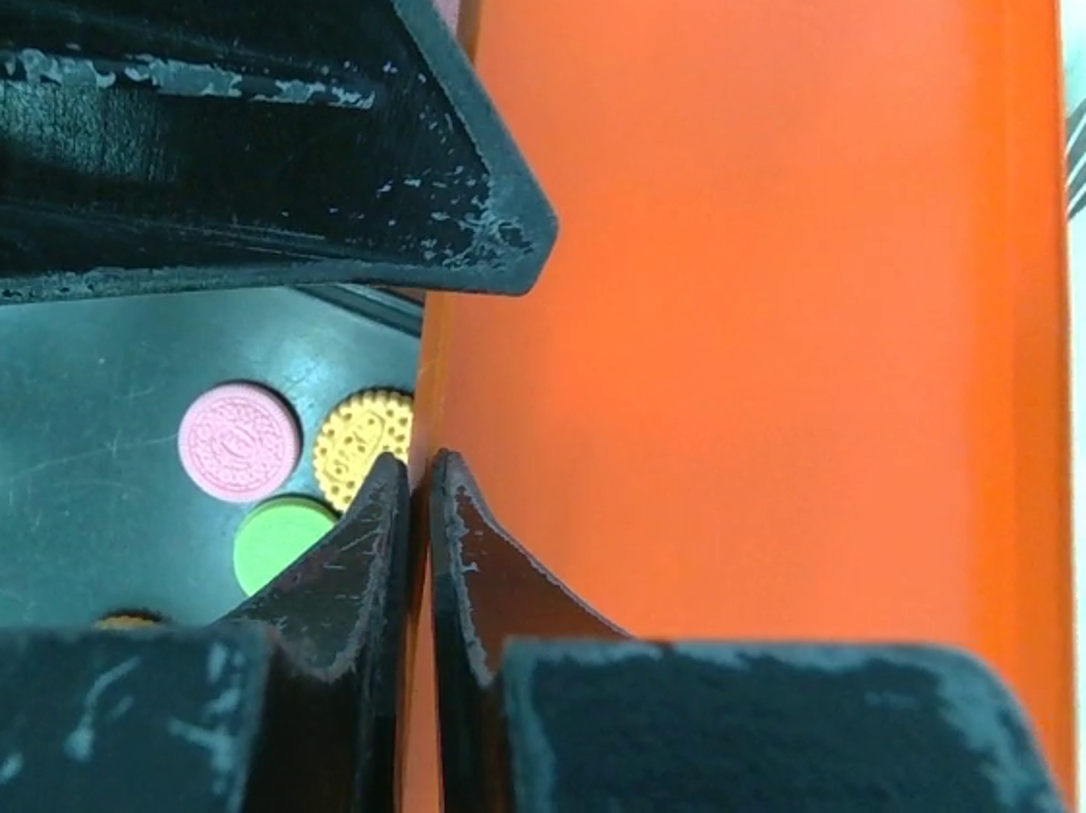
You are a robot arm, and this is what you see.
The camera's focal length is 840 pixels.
Operator: If the camera were centred on the pink cookie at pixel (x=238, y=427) and should pan to centre the orange plastic lid, which pan direction would be an error, left or right? Answer in JSON.
Robot: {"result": "left"}
Operator: Filling the blank in 'the pink cookie is to the ___ of the orange plastic lid', which word makes it false, right or left? Answer in JSON.
Robot: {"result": "right"}
Operator: A robot reported the orange plastic lid as the less distant object compared with the pink cookie. Was that report accurate? Answer in JSON.
Robot: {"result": "yes"}
Operator: If both were the same real size, which would look bigger in the photo: the pink cookie or the orange plastic lid? Answer in JSON.
Robot: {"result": "the orange plastic lid"}
